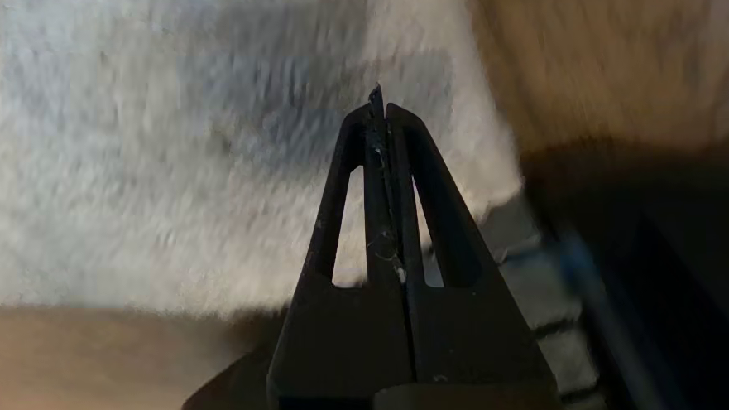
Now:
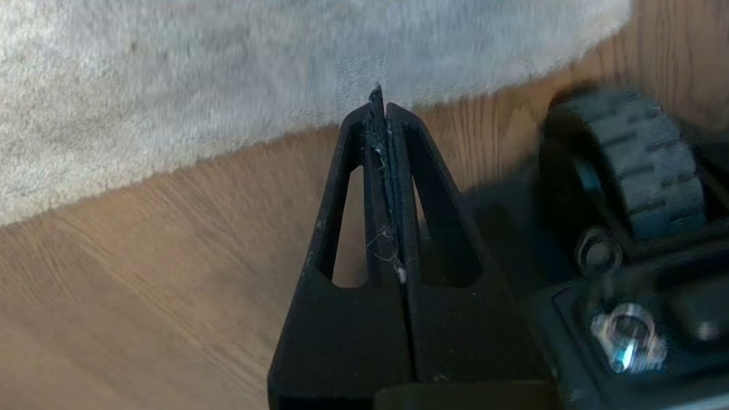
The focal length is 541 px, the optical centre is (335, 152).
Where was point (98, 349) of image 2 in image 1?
out of view
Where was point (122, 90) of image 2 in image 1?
out of view
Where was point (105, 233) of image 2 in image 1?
out of view
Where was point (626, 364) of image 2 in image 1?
out of view
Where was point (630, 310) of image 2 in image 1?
out of view
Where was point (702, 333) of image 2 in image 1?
out of view
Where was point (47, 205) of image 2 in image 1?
out of view
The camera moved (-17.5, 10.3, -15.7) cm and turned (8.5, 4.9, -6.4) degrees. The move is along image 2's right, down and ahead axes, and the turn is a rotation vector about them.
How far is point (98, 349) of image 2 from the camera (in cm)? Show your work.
Same point in image 1: out of view, so can't triangulate
Depth ≈ 61.0 cm
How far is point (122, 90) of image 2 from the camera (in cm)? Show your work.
Same point in image 1: out of view, so can't triangulate
Depth ≈ 36.8 cm
